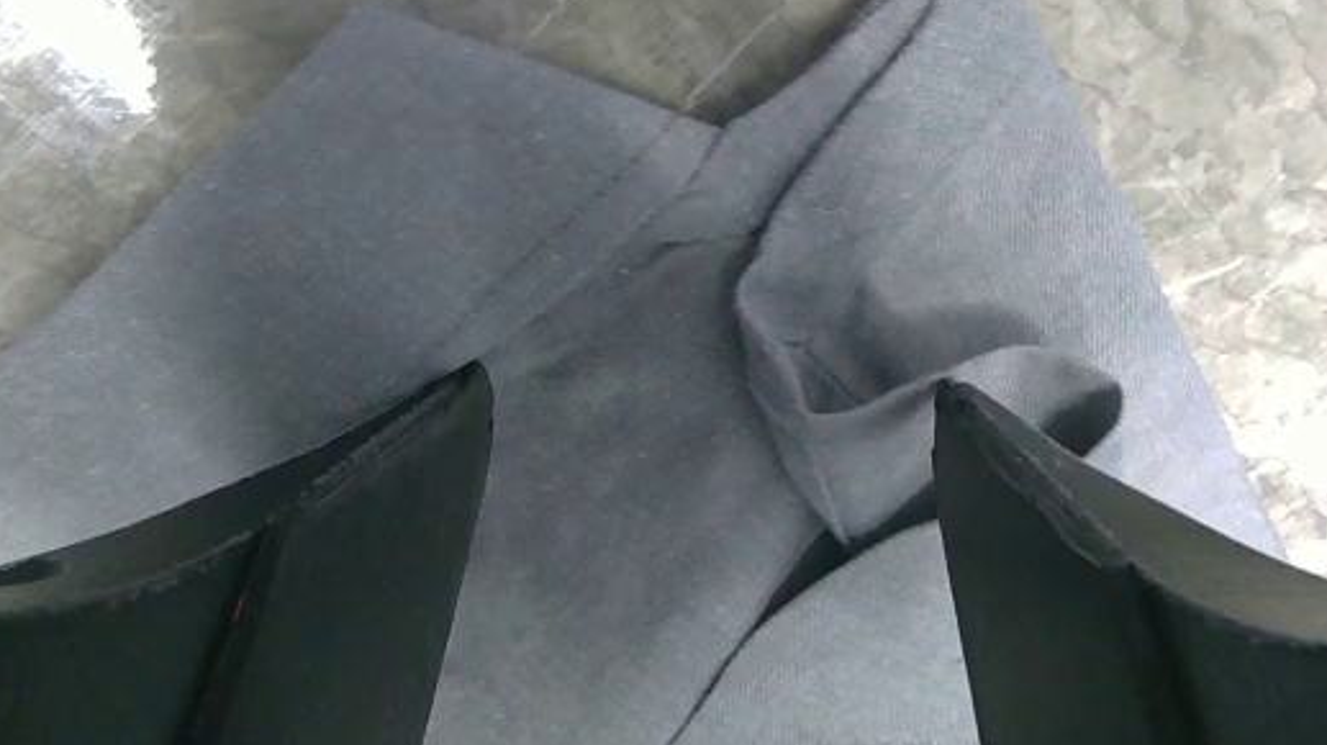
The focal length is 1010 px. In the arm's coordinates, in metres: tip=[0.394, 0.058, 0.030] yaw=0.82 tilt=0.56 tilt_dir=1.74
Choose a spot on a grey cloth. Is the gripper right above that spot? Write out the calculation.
Grey cloth: at (714, 317)
Where the gripper would land: (684, 358)
Gap right in the image: about 0.005 m
Gap up in the image: about 0.006 m
Image right, in the arm's axes = (cos(yaw), sin(yaw)) = (cos(0.82), sin(0.82)) = (0.682, 0.731)
Image up, in the arm's axes = (-sin(yaw), cos(yaw)) = (-0.731, 0.682)
Move = gap right * image right + gap up * image up = 0.005 * (0.682, 0.731) + 0.006 * (-0.731, 0.682) = (-0.001, 0.008) m
New position = tip + move = (0.394, 0.058) + (-0.001, 0.008) = (0.393, 0.066) m
Distance to move = sqrt((-0.001)^2 + 0.008^2) = 0.008 m
Lined up (within 0.02 m)? 0.008 < 0.02, so yes
